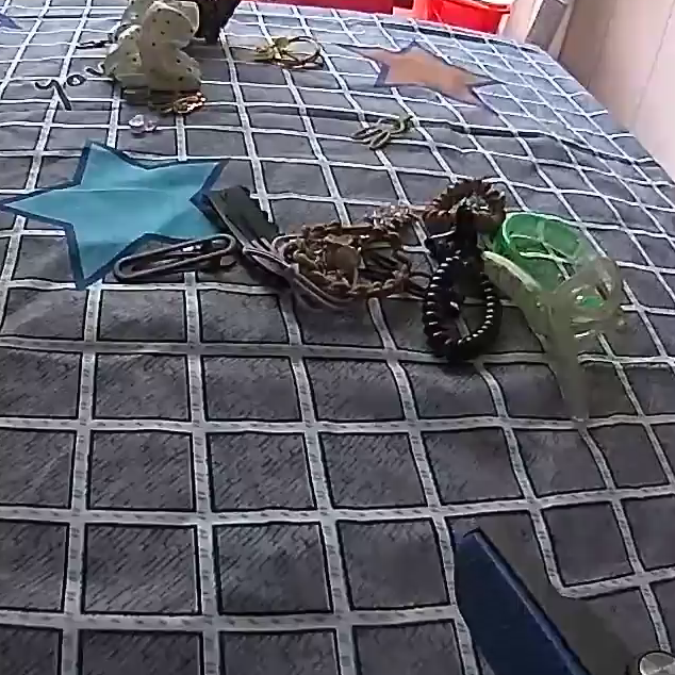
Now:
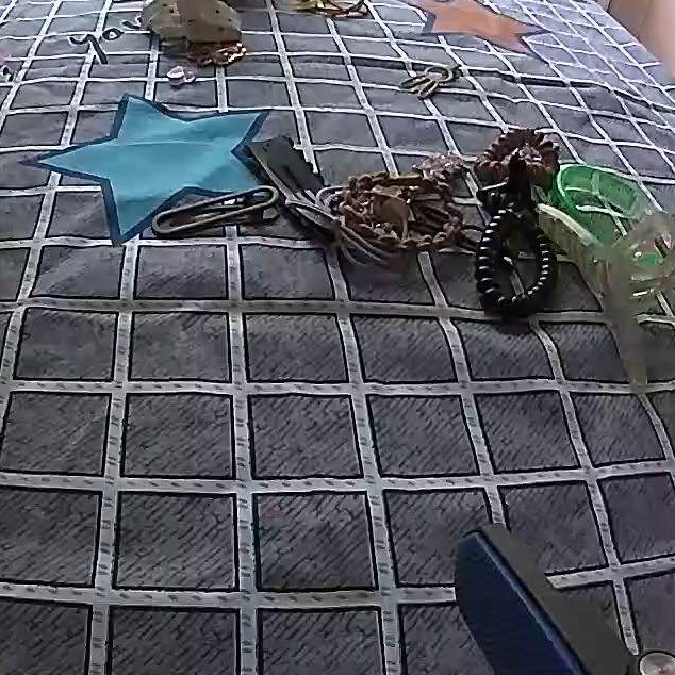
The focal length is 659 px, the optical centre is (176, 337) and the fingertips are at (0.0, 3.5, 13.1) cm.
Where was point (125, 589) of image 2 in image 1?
[93, 614]
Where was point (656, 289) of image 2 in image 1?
[597, 330]
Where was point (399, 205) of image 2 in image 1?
[351, 253]
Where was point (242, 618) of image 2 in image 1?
[205, 640]
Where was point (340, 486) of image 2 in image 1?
[295, 517]
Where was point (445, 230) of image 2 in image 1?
[394, 277]
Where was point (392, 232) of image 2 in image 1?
[343, 279]
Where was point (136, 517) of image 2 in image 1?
[102, 547]
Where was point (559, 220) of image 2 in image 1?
[504, 267]
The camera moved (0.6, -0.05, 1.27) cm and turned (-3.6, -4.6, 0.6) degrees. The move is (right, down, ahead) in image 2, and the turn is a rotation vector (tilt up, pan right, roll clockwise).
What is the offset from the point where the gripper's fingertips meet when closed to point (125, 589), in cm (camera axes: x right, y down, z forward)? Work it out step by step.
Same point in image 1: (93, 614)
Lens distortion: too large to triangulate
Depth ≈ 18.7 cm
Right of the camera ≈ -1.5 cm
Down from the camera ≈ 7.5 cm
Offset = (right, down, depth) − fingertips = (-1.5, 7.5, 18.7) − (0.0, 3.5, 13.1) = (-1.5, 4.0, 5.6) cm
Between the fingers? no
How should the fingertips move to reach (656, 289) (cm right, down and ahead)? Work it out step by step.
Same point in image 1: (597, 330)
Lens distortion: too large to triangulate
Depth ≈ 23.2 cm
Right of the camera ≈ 21.0 cm
Down from the camera ≈ -2.1 cm
Offset = (right, down, depth) − fingertips = (21.0, -2.1, 23.2) − (0.0, 3.5, 13.1) = (21.0, -5.6, 10.1) cm
Between the fingers? no
